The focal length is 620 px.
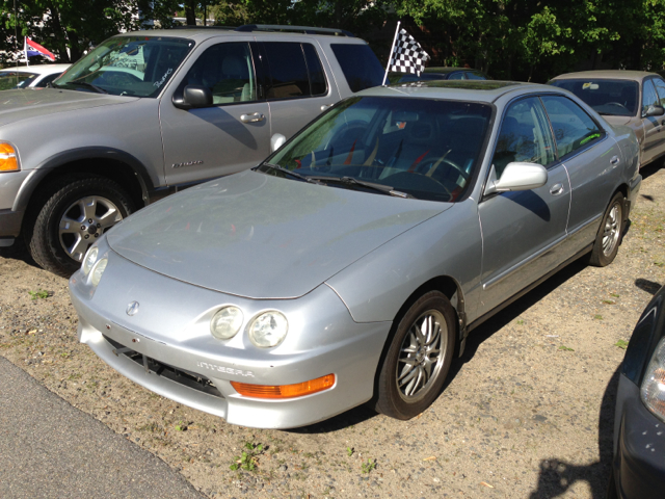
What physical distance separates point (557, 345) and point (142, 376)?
106 inches

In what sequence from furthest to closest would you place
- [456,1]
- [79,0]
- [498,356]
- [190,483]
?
1. [456,1]
2. [79,0]
3. [498,356]
4. [190,483]

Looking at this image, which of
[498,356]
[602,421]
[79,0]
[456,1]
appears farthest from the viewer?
[456,1]

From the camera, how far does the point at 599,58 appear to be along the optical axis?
2288 centimetres

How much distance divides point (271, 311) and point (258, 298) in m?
0.09

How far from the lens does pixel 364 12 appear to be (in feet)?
60.7

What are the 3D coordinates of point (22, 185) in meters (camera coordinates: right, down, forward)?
(-2.25, -0.46, 4.48)

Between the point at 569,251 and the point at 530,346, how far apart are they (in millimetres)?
924

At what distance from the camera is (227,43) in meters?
5.77

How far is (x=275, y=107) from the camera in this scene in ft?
19.8

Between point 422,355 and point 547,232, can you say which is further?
point 547,232

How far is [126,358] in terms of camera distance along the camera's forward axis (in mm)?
3084

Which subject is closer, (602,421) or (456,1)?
(602,421)

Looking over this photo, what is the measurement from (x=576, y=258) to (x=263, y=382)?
3.26 m

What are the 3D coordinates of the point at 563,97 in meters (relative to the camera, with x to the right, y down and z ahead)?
(1.82, -1.20, 4.87)

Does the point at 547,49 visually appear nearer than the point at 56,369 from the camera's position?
No

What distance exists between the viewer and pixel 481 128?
3.81m

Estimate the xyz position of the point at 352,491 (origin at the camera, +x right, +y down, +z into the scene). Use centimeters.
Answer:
(9, 108, 277)

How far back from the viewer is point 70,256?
490 centimetres

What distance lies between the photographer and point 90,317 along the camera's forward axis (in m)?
3.07

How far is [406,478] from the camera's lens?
286 cm

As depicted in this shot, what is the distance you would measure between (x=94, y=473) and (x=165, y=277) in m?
0.95

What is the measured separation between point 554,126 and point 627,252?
7.18ft
